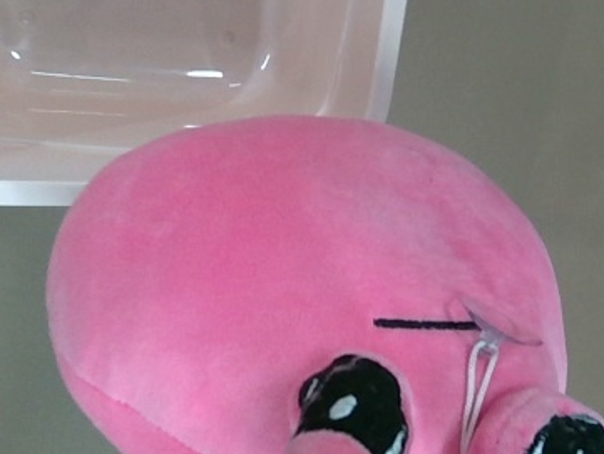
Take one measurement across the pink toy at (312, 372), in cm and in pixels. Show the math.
Real size ≈ 14.1 cm
Edge pixels: (85, 412), (560, 329)
Size in pixels = sqrt((560 - 85)^2 + (412 - 329)^2) = 482 px
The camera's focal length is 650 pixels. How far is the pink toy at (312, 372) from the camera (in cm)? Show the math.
Depth = focal length * real size / size in pixels = 650 * 14.1 / 482 = 19.0 cm
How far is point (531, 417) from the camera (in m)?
0.16
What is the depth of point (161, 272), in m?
0.18
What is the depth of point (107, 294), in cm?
18.7
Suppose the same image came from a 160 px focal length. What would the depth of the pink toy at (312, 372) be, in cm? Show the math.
Depth = focal length * real size / size in pixels = 160 * 14.1 / 482 = 4.7 cm
